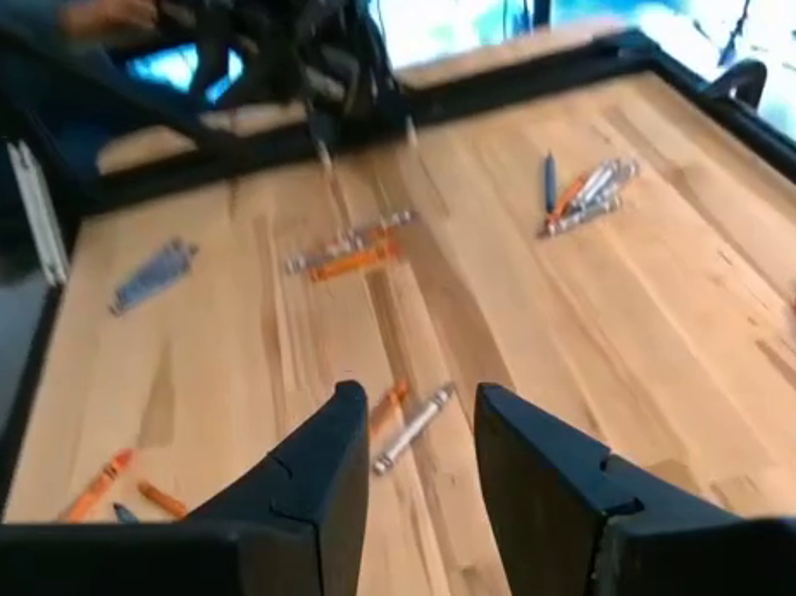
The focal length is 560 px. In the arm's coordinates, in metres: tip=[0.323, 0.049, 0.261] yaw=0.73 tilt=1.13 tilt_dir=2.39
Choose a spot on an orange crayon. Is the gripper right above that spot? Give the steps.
Orange crayon: at (114, 467)
Going straight down, the gripper lands: below the image
Error right in the image ≈ -0.268 m
Error up in the image ≈ 0.144 m
Image right, in the arm's axes = (cos(yaw), sin(yaw)) = (cos(0.73), sin(0.73)) = (0.745, 0.667)
Image up, in the arm's axes = (-sin(yaw), cos(yaw)) = (-0.667, 0.745)
Move = error right × image right + error up × image up = -0.268 × (0.745, 0.667) + 0.144 × (-0.667, 0.745) = (-0.296, -0.071) m
New position = tip + move = (0.323, 0.049) + (-0.296, -0.071) = (0.027, -0.022) m
Length of the move = √((-0.296)² + (-0.071)²) = 0.304 m
Lined up (within 0.02 m)? 0.304 ≥ 0.02, so no
